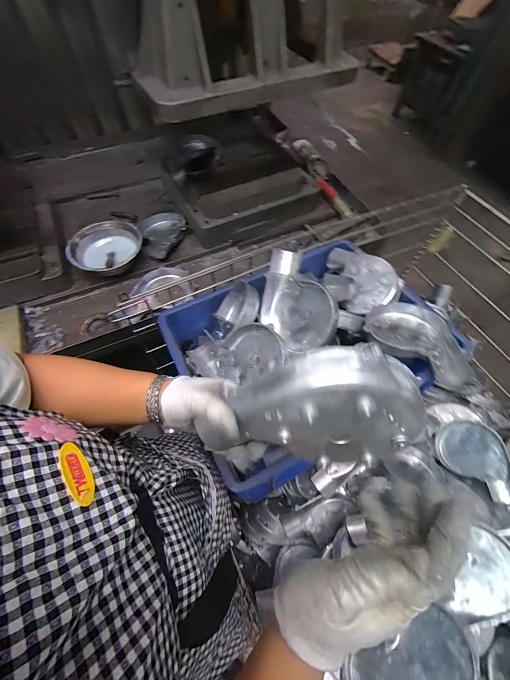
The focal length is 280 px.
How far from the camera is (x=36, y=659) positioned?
0.138 metres

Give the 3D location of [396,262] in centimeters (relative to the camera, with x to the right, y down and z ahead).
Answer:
(50.4, -27.8, 101.8)

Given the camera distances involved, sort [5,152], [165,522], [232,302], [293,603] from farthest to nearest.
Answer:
[5,152], [232,302], [165,522], [293,603]

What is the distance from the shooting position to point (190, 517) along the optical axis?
0.359 metres

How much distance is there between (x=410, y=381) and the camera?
22.7cm

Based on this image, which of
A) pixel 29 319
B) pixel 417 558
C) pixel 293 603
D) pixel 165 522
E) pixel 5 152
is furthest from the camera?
pixel 5 152

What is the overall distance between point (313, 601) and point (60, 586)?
14.8cm

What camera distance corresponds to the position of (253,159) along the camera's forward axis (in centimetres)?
94.0

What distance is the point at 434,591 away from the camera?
0.529 feet

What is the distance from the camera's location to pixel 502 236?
0.863 meters

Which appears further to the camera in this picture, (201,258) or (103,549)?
(201,258)

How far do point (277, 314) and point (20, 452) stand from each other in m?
0.451

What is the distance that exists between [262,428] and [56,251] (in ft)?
2.769

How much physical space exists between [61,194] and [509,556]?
159.6cm

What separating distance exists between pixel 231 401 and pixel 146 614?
0.160 metres

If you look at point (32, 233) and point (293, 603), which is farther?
point (32, 233)

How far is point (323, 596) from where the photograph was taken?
16.8cm

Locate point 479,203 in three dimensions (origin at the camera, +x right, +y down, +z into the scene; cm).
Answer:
(66.7, -40.4, 84.5)

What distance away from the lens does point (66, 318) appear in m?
0.765

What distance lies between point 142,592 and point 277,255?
1.664ft

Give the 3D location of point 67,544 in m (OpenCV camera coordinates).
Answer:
(-0.119, 0.130, 0.181)

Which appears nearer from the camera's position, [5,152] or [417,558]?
[417,558]

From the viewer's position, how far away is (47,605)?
15.5 cm
